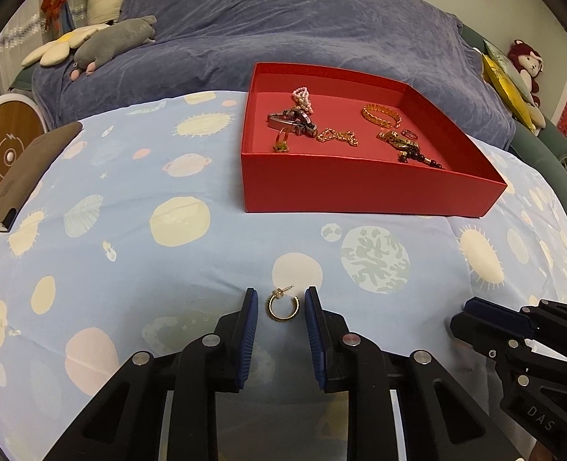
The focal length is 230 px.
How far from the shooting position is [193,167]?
0.188 meters

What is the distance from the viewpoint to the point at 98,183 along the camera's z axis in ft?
0.566

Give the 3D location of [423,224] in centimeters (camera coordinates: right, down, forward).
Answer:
(11.5, -0.5, 16.9)

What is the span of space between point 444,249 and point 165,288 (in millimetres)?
202

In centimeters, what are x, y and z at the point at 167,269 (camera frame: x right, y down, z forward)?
(-7.1, 2.4, 13.0)

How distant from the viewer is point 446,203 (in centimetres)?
16.4

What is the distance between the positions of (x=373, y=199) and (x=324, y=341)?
0.368ft

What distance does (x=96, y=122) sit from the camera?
0.831ft

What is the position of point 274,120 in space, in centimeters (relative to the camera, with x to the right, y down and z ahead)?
(-1.0, -11.6, 22.8)

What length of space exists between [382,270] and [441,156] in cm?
20.8

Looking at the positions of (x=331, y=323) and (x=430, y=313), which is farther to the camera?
(x=430, y=313)

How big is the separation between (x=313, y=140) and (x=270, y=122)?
51 mm

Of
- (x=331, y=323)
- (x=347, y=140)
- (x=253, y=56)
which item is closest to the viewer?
(x=331, y=323)

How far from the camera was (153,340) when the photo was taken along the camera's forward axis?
0.104m

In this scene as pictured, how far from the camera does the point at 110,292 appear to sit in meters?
0.116

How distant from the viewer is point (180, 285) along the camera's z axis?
0.125m

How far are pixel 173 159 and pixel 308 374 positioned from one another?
0.203 meters

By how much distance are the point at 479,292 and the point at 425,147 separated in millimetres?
196

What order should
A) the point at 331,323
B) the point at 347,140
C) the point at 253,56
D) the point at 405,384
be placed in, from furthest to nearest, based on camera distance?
the point at 253,56
the point at 347,140
the point at 331,323
the point at 405,384

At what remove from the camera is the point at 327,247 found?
149 mm

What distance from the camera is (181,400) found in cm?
4.8

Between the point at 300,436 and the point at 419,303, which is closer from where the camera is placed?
the point at 300,436

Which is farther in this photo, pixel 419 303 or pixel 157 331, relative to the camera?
pixel 419 303
